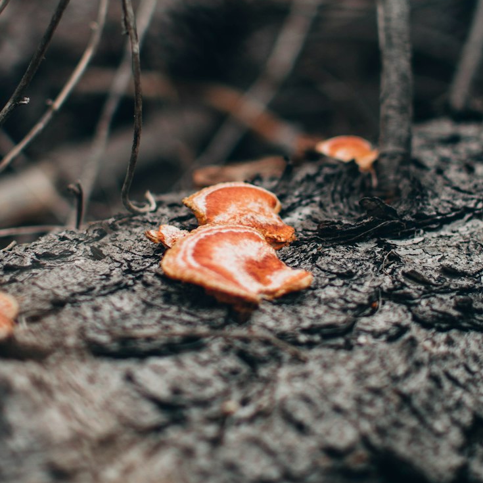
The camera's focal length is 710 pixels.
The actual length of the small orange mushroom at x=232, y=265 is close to 4.2 cm.
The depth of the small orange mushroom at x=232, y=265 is 20.3 cm.
